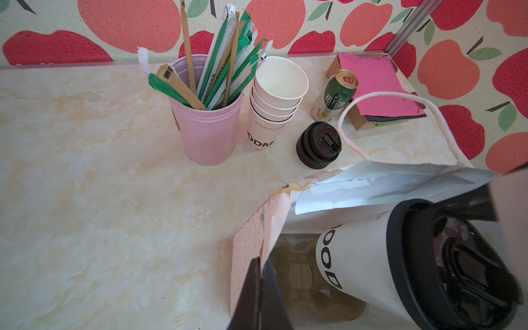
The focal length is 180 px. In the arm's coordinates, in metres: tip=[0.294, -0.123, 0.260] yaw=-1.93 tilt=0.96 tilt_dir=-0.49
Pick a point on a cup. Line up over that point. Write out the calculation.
Cup: pixel (357, 257)
Where the gripper would land: (231, 265)
Gap right in the image ≈ 0.094 m
Gap up in the image ≈ 0.005 m
Image right, in the arm's axes = (cos(yaw), sin(yaw)) = (cos(-1.93), sin(-1.93)) = (-0.352, -0.936)
Image up, in the arm's axes = (-sin(yaw), cos(yaw)) = (0.936, -0.352)
Move = gap right · image right + gap up · image up = 0.094 · (-0.352, -0.936) + 0.005 · (0.936, -0.352) = (-0.028, -0.090) m
Goal = tip + move = (0.294, -0.123) + (-0.028, -0.090) = (0.266, -0.213) m
Distance to move = √((-0.028)² + (-0.090)²) = 0.094 m
Lined up before moving (within 0.02 m)? 0.094 ≥ 0.02, so no
